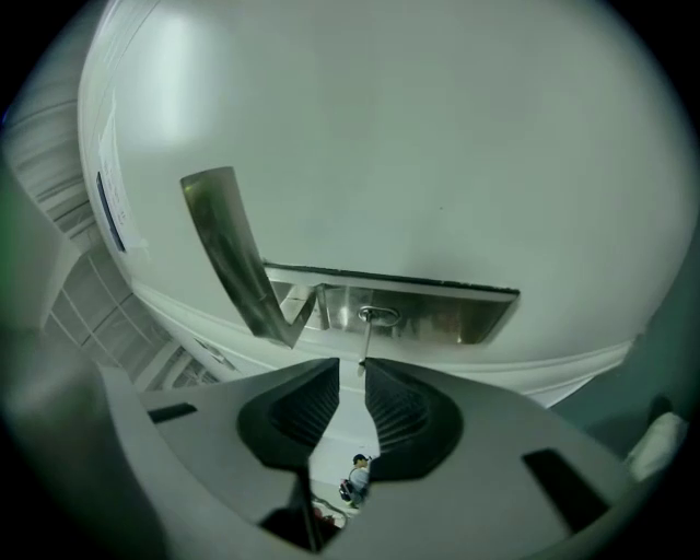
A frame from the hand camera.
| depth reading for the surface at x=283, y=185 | 10.3 centimeters |
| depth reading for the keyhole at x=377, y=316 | 14.3 centimeters |
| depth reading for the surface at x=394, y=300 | 13.0 centimeters |
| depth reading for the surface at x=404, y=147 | 7.7 centimeters |
